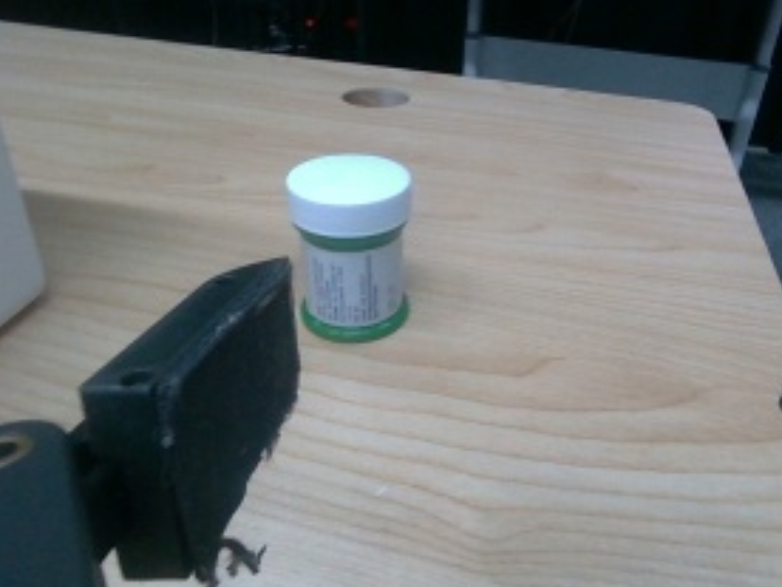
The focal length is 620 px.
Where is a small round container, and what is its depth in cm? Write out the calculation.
Pixel: (349, 188)
Opposite edges: (348, 154), (348, 341)
Apparent span = 341 - 154 = 187 px
True span: about 6.6 cm
Distance = focal length * true span / apparent span = 620 * 6.6 / 187 = 21.9 cm
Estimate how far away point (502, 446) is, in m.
0.182
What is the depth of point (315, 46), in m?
1.361
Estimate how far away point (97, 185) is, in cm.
30.8
